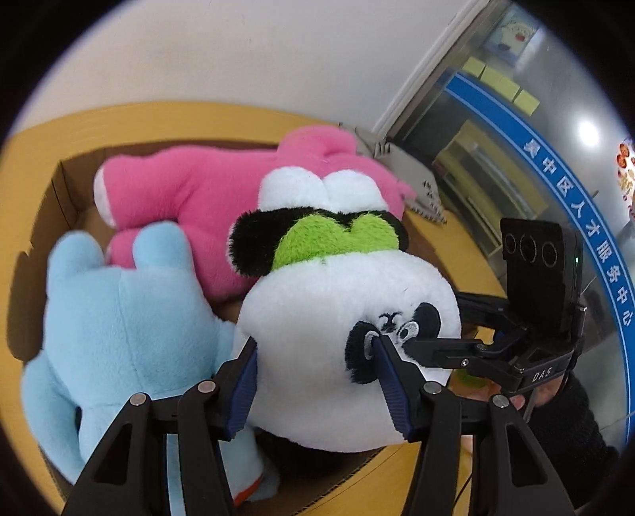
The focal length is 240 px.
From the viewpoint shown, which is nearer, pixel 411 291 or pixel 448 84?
pixel 411 291

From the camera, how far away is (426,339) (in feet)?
0.416

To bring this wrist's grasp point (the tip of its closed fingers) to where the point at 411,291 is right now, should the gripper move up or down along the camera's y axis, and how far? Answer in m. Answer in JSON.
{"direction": "up", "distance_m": 0.025}

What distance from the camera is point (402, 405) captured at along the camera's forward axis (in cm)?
7.1

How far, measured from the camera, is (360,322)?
11.5 centimetres

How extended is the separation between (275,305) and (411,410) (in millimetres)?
76

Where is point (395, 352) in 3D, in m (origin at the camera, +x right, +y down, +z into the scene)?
(0.033, 0.034, 0.097)

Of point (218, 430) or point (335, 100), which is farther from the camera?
point (335, 100)

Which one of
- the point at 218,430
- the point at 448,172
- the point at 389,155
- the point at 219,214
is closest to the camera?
the point at 218,430

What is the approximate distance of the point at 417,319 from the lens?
0.128 m

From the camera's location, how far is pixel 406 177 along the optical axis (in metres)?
0.557

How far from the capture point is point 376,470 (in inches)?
7.71

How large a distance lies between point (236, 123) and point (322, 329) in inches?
19.75

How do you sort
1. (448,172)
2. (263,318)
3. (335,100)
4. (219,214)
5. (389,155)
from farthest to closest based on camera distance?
(448,172) → (335,100) → (389,155) → (219,214) → (263,318)

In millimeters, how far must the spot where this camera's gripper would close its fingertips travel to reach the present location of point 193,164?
164

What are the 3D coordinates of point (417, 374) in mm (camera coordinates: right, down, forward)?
(38, 38, 81)

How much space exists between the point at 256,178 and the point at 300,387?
156mm

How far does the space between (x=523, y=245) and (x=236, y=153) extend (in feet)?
0.777

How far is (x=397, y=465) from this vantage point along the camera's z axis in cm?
20.5

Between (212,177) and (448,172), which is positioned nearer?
(212,177)

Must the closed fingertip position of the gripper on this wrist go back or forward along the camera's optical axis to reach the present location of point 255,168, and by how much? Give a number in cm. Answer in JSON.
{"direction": "forward", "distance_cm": 5.4}

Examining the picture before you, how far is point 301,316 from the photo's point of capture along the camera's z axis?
11.1 centimetres

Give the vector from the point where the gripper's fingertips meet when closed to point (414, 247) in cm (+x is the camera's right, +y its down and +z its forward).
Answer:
(12.9, -7.0, 17.5)

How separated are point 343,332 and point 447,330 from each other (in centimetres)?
7.4

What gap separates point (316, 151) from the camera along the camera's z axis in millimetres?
252

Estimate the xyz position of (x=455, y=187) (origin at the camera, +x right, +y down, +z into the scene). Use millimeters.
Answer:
(485, -306, 727)

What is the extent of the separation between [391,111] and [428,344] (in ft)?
2.991
